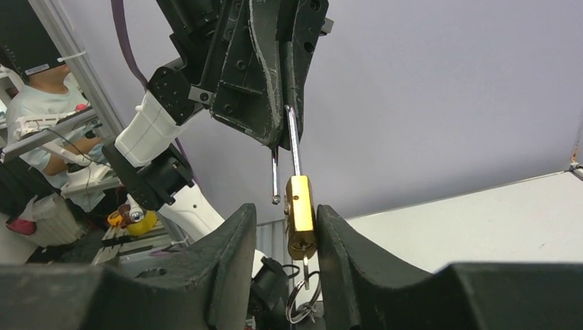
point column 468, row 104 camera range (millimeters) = 739
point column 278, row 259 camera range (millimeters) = 787
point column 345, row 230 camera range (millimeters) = 108
